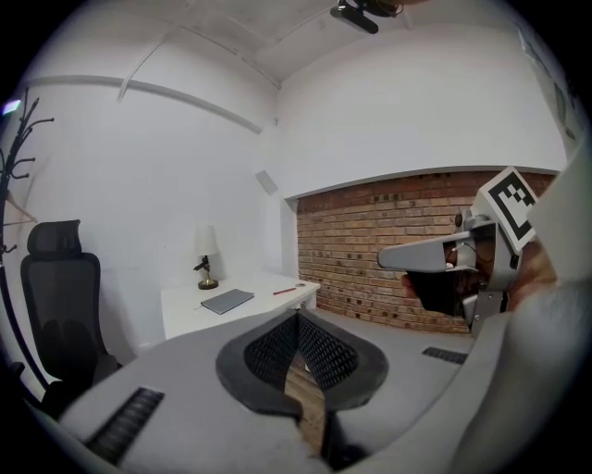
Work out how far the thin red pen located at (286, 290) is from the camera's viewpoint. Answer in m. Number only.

0.790

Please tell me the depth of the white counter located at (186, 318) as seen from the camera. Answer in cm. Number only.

41.3

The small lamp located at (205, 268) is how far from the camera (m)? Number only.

0.803

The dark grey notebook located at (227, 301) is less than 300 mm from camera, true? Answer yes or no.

No

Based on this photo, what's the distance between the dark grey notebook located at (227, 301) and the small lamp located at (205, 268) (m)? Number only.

0.344

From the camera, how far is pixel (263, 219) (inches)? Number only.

52.2

